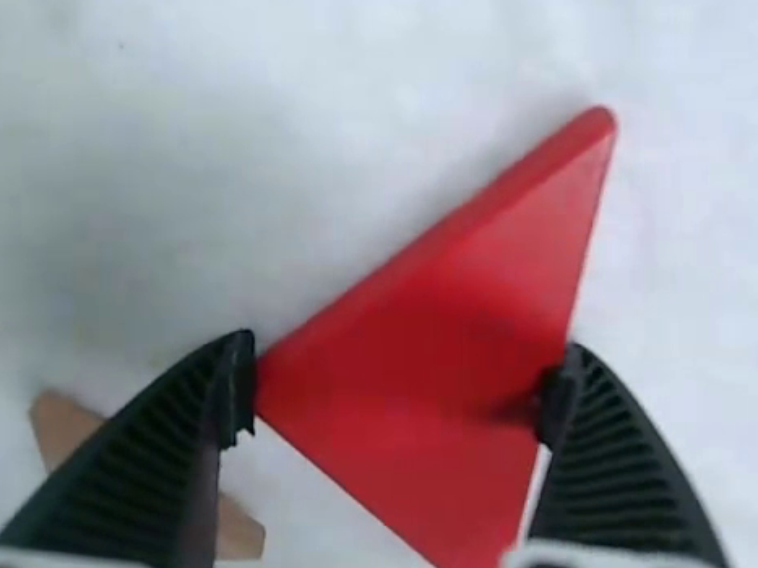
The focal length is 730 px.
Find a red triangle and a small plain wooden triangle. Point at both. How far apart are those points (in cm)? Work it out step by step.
Red triangle: pixel (395, 390), depth ≈ 11.5 cm
Small plain wooden triangle: pixel (60, 419), depth ≈ 12.4 cm
Difference in the image plane ≈ 5.6 cm
Depth difference = 12.4 − 11.5 = 0.9 cm
Distance = √(difference in the image plane² + depth difference²) = √(5.6² + 0.9²) = 5.7 cm
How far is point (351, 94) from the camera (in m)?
0.096
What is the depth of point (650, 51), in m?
0.091
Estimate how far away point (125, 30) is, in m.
0.094
